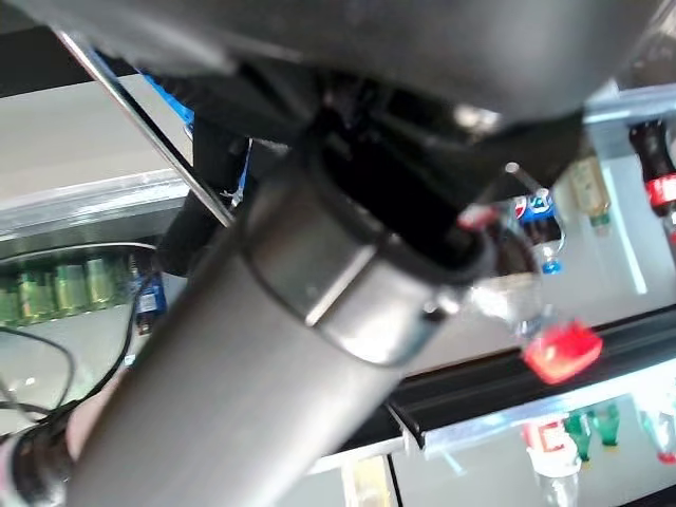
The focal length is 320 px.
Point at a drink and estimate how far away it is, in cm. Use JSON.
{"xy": [69, 280], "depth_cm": 62.2}
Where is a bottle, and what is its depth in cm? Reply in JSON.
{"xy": [646, 134], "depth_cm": 55.1}
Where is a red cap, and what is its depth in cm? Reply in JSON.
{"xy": [566, 348], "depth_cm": 17.2}
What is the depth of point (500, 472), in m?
0.695
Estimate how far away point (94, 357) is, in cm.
65.9
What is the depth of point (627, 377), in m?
0.433
